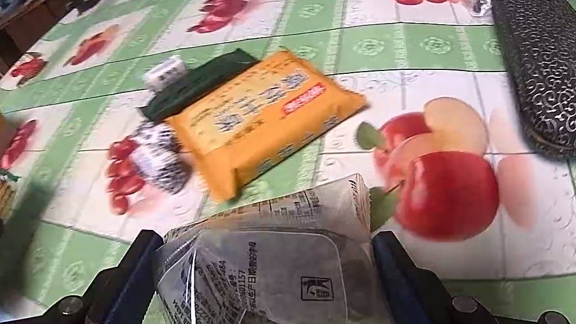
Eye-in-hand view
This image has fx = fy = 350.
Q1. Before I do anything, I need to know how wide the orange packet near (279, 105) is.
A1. I'd estimate 9.2 cm.

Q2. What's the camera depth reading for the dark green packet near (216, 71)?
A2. 25.3 cm.

